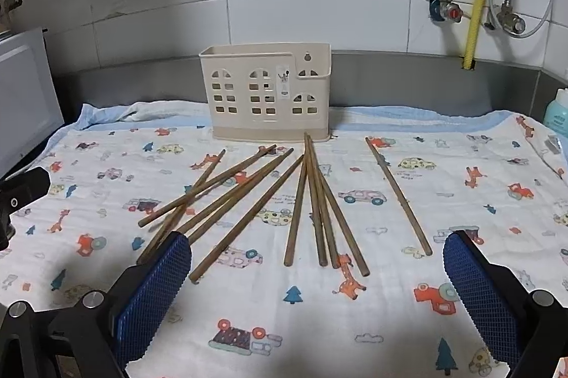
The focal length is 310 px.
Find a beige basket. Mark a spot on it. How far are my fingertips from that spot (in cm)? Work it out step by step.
Where the fingertips would meet: at (317, 232), depth ≈ 12.9 cm
Beige basket: at (268, 91), depth ≈ 44.4 cm
Forward = object depth - fingertip depth = 44.4 - 12.9 = 31.5 cm
Right of the fingertips ≈ -6.7 cm
Down from the fingertips ≈ -11.6 cm
Straight-line distance = sqrt(forward^2 + right^2 + down^2) = sqrt(31.5^2 + (-6.7)^2 + (-11.6)^2) = 34.2 cm
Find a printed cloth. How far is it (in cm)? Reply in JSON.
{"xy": [305, 351], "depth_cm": 20.2}
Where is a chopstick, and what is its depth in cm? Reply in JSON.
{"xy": [263, 200], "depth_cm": 35.7}
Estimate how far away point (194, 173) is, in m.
0.412
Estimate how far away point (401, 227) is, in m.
0.320
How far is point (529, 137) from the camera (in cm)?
45.4
